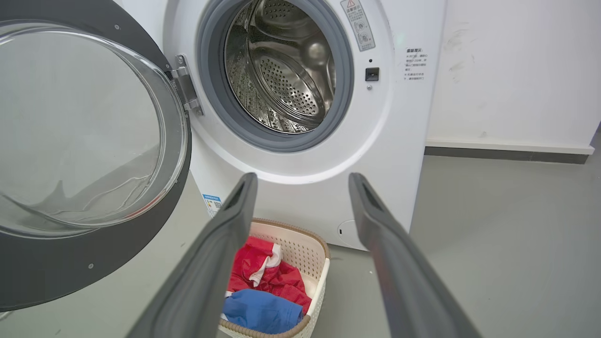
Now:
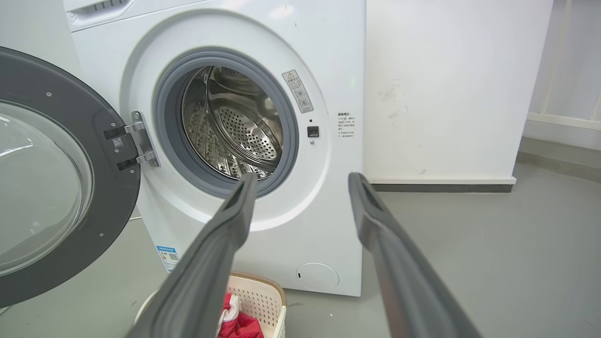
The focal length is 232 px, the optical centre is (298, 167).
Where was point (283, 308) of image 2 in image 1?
[327, 260]
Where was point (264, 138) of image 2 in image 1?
[306, 92]
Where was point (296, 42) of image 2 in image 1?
out of view
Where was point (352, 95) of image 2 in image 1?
[428, 25]
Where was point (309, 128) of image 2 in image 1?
[367, 70]
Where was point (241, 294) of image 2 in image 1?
[283, 243]
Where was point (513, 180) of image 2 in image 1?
[591, 150]
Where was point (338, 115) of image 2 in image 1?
[407, 52]
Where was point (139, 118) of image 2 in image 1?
[182, 63]
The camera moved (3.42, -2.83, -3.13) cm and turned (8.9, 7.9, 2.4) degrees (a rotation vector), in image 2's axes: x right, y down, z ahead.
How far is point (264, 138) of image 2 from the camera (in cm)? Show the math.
Match in image 1: (306, 92)
Lens distortion: small
Corrected for the turn = (306, 92) rotated by (-8.9, -7.9, -2.4) degrees = (272, 130)
Shift in x = 272 - 264 = 8 px, too small to triangulate
Depth by eye ≈ 89.9 cm
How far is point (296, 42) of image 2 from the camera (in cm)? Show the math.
Match in image 1: out of view, so can't triangulate
Depth by eye ≈ 38.3 cm
